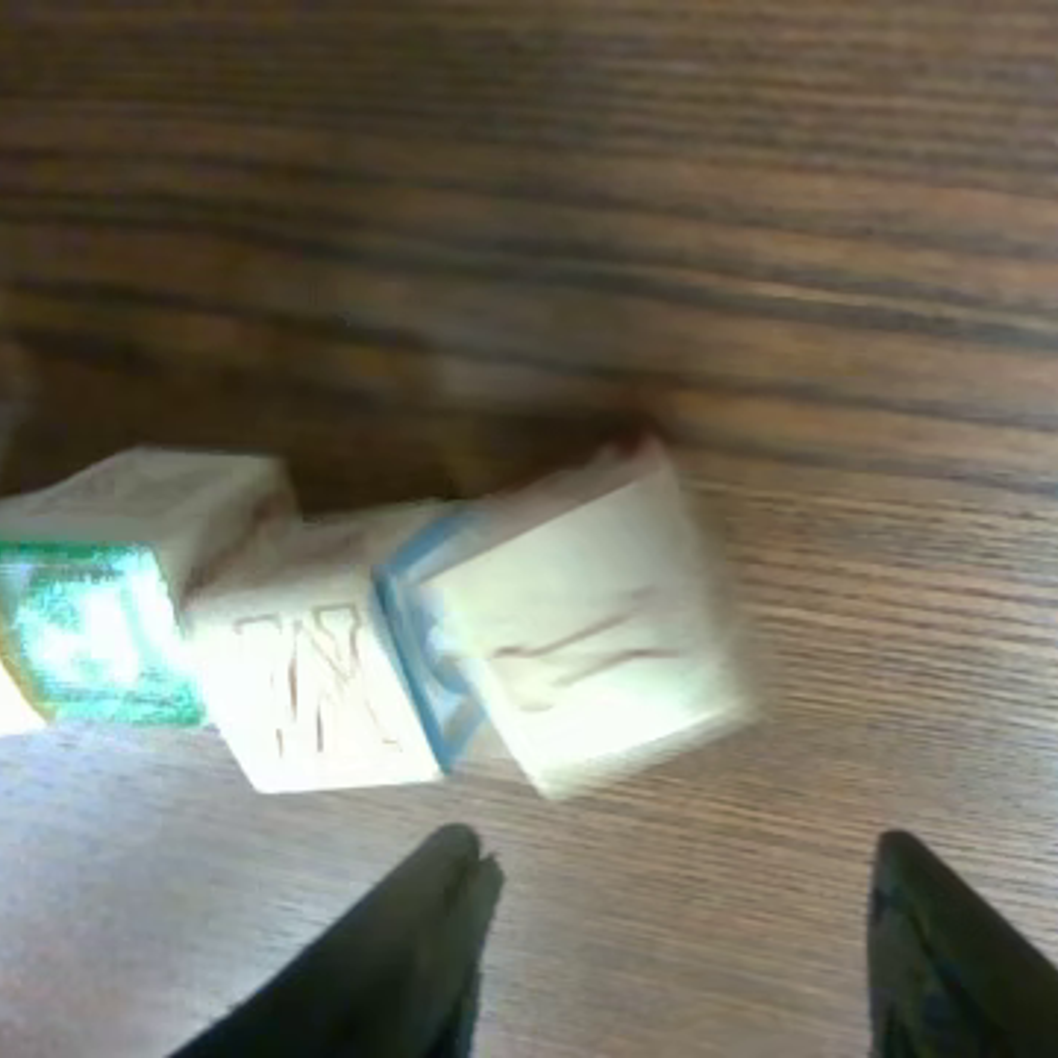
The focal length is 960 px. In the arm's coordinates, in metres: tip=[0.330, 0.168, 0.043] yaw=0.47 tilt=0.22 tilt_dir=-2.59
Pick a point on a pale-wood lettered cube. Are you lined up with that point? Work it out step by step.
Pale-wood lettered cube: pixel (289, 642)
Where the gripper would land: (751, 612)
Gap right in the picture ≈ -0.055 m
Gap up in the picture ≈ 0.007 m (as if seen from straight overhead; perspective puts the point's pixel below the landing spot)
Picture right, in the arm's axes = (cos(yaw), sin(yaw)) = (cos(0.47), sin(0.47)) = (0.892, 0.453)
Picture up, in the arm's axes = (-sin(yaw), cos(yaw)) = (-0.453, 0.892)
Move = gap right * picture right + gap up * picture up = -0.055 * (0.892, 0.453) + 0.007 * (-0.453, 0.892) = (-0.052, -0.019) m
Target = tip + move = (0.330, 0.168) + (-0.052, -0.019) = (0.278, 0.149) m
Distance to move = sqrt((-0.052)^2 + (-0.019)^2) = 0.055 m
Lined up (within 0.02 m)? 0.055 >= 0.02, so no
